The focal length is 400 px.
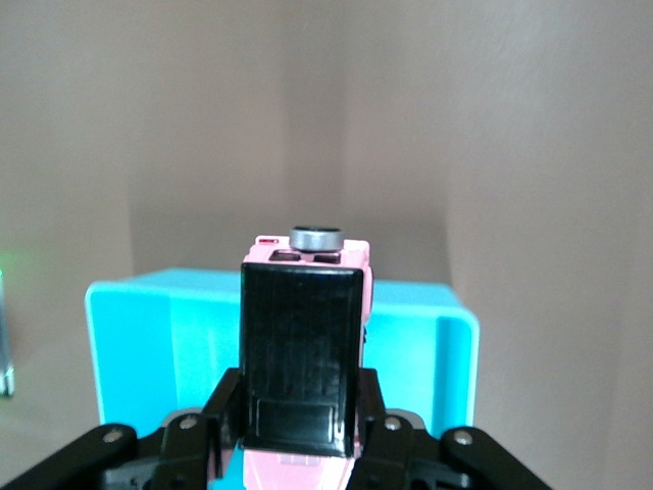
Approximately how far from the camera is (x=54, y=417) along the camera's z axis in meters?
0.499

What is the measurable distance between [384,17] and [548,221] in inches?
8.77

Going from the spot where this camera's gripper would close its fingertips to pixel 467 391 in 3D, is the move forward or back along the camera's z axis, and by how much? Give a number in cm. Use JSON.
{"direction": "forward", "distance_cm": 12.5}

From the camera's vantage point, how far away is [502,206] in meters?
0.339

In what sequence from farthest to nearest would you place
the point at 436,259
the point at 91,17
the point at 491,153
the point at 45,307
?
the point at 45,307 → the point at 91,17 → the point at 436,259 → the point at 491,153

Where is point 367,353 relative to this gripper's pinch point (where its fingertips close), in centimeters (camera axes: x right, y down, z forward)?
(4.9, 4.5, 22.4)

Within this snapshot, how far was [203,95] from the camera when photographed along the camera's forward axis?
0.384m

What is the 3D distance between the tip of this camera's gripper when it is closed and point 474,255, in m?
0.239

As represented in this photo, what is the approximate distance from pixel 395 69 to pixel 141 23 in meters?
0.257

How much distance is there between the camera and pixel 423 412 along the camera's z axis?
38.6 cm

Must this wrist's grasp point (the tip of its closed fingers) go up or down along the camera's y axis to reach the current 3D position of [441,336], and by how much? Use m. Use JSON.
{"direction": "down", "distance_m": 0.024}

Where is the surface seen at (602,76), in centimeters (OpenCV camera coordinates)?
(21.4, -13.4, 30.7)

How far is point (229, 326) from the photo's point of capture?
0.409 meters

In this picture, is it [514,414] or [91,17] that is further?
[91,17]

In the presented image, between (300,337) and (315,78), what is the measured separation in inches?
11.27

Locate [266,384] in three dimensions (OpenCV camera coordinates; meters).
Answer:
(-0.022, 0.049, 0.142)

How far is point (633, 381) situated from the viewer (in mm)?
337

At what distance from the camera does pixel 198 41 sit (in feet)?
1.236

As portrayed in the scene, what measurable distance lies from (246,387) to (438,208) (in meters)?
0.259

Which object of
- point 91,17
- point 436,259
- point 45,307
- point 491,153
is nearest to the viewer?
point 491,153

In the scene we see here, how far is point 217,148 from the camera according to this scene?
390 mm

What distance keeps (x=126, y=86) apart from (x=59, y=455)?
39.7 centimetres

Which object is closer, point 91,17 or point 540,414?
point 540,414

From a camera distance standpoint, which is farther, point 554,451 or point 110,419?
point 554,451

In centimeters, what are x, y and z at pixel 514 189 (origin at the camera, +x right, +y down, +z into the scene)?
(15.8, -4.9, 33.4)

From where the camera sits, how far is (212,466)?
11.6cm

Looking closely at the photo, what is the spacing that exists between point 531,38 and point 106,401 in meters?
0.464
